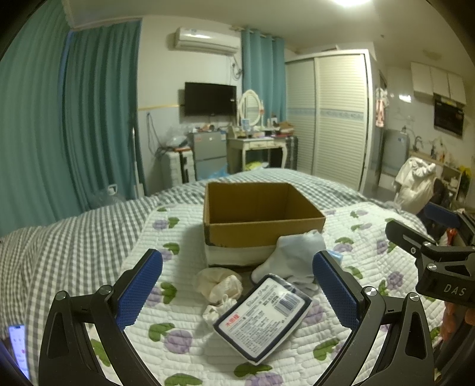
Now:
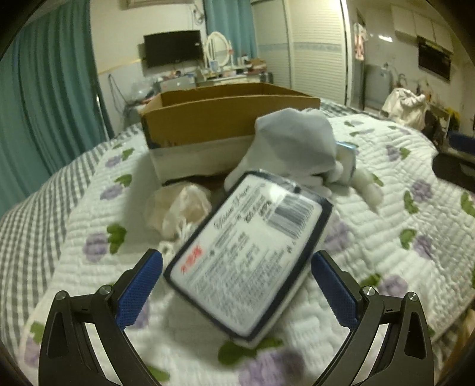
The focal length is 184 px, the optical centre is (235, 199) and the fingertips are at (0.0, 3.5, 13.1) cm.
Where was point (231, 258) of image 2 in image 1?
[253, 322]
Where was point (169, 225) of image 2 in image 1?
[216, 296]
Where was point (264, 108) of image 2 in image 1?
[285, 229]
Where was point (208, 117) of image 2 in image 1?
[250, 234]
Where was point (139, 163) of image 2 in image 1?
[184, 235]
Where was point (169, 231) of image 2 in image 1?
[214, 299]
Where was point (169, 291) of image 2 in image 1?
[208, 333]
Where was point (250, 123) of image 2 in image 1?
[274, 238]
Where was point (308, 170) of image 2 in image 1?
[306, 274]
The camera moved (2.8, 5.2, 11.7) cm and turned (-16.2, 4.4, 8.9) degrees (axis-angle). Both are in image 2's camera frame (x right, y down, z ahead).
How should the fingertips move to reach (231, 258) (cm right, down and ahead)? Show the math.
Same point in image 1: (253, 322)
Lens distortion: too large to triangulate
Estimated depth ≈ 11.0 cm
Right of the camera ≈ -0.3 cm
Down from the camera ≈ 3.7 cm
Offset = (right, down, depth) - fingertips = (-0.3, 3.7, 11.0) - (0.0, 3.5, 13.1) = (-0.3, 0.2, -2.1) cm
If I closed now, would that point be between the fingertips? yes
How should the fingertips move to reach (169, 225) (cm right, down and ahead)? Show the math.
Same point in image 1: (216, 296)
Lens distortion: large, but it mostly cancels out here
Without the rotation = (216, 296) rotated by (16.2, -4.4, -8.9) degrees = (214, 240)
Parallax in x = 214 - 169 = 45 px
Pixels from centre = 214 - 235 = -21 px
Depth = (focal length × move right - pixels from centre × move ahead) / parallax = (184 × 2.8 - (-21) × 11.7) / 45 = (515.2 - (-245.7)) / 45 = 760.9 / 45 = 16.9 cm
Right of the camera ≈ -6.4 cm
Down from the camera ≈ 2.5 cm
Offset = (right, down, depth) - fingertips = (-6.4, 2.5, 16.9) - (0.0, 3.5, 13.1) = (-6.4, -1.0, 3.8) cm
If I closed now, would that point be between the fingertips? no
